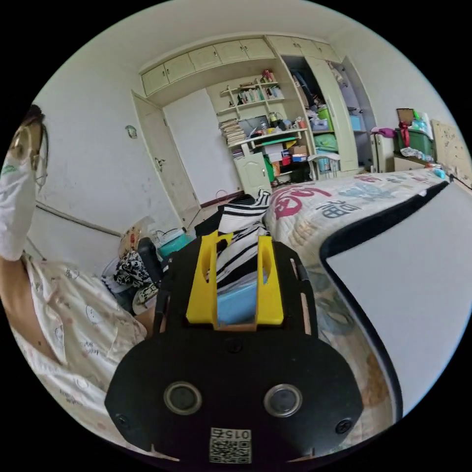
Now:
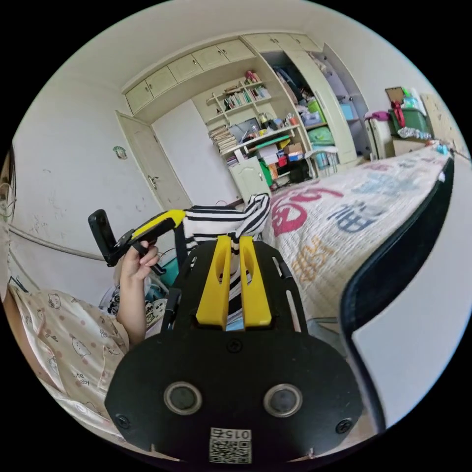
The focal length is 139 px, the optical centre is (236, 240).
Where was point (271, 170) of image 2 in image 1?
[274, 167]
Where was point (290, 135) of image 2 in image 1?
[297, 137]
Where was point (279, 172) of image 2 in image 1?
[281, 170]
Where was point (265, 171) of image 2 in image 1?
[268, 168]
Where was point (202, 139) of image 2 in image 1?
[211, 129]
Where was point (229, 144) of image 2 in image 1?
[238, 137]
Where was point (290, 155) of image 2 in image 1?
[294, 155]
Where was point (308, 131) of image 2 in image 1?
[315, 135]
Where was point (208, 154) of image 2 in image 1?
[215, 144]
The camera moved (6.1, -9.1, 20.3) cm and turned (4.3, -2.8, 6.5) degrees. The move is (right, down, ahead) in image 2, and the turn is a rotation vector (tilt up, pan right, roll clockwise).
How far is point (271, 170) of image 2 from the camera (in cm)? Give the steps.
Same point in image 1: (274, 167)
Lens distortion: too large to triangulate
Depth by eye ~ 174.1 cm
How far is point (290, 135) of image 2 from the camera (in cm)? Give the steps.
Same point in image 1: (297, 137)
Lens distortion: too large to triangulate
Depth by eye ~ 141.9 cm
